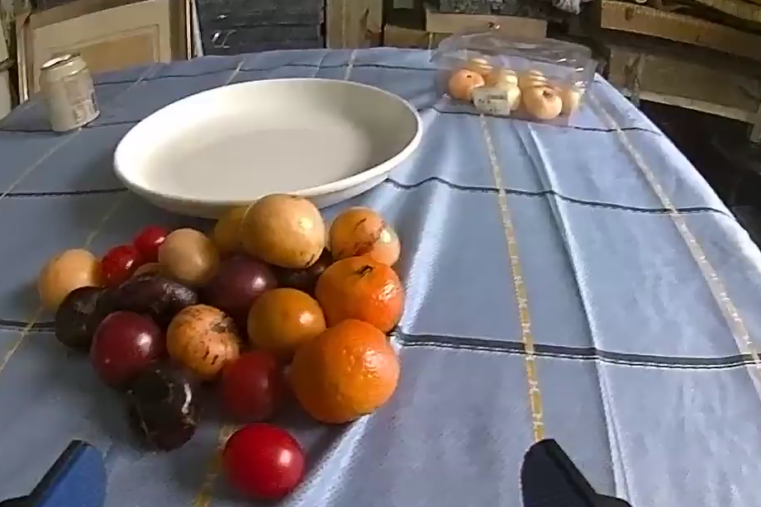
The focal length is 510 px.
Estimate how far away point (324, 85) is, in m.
0.477
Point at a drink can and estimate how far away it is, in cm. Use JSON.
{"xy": [64, 78], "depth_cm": 51.7}
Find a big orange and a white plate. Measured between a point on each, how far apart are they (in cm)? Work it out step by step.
Big orange: at (344, 373), depth ≈ 21.4 cm
White plate: at (326, 142), depth ≈ 43.7 cm
Offset across the image ≈ 17.4 cm
Depth offset = 43.7 − 21.4 = 22.3 cm
Distance = √(offset across the image² + depth offset²) = √(17.4² + 22.3²) = 28.3 cm
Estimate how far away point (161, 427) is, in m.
0.222
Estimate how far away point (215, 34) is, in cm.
138.6
